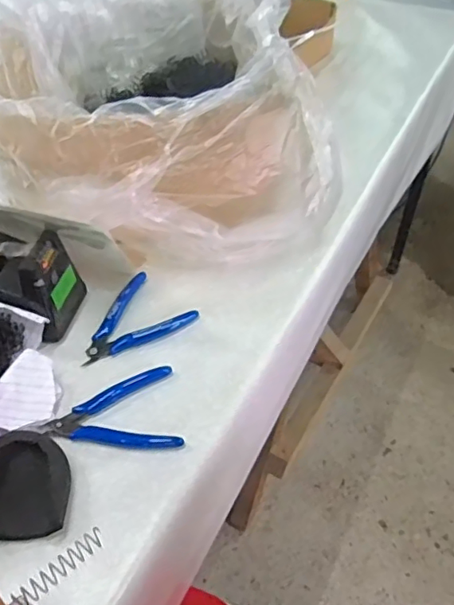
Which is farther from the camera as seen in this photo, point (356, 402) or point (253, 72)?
point (356, 402)

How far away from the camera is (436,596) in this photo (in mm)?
1070

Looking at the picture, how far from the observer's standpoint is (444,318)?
1.561 meters

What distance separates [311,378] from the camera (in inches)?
46.56

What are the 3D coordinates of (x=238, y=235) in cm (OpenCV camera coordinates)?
(1.2, -7.0, 59.3)

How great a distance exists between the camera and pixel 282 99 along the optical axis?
1.718ft

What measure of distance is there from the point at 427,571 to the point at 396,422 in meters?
0.355

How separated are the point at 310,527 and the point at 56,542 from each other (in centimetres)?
88.5

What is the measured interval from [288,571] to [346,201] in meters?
0.814

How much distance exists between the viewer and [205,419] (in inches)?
19.08

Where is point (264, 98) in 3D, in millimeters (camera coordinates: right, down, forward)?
(33, -181, 513)

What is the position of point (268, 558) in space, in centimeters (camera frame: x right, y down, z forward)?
(8.6, 54.0, 114.3)

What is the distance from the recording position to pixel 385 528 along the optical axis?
1.176m

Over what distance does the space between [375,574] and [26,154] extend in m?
1.030

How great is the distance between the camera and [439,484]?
1235 mm

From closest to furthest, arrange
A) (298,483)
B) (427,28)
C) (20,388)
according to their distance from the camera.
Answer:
(20,388), (427,28), (298,483)

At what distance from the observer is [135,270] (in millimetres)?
608

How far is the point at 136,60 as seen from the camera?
70.8 cm

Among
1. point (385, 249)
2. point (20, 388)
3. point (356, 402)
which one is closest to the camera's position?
point (20, 388)

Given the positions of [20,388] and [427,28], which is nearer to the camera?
[20,388]

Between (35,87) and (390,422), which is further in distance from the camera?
(390,422)

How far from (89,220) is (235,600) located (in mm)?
890

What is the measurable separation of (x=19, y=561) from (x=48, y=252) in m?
0.265
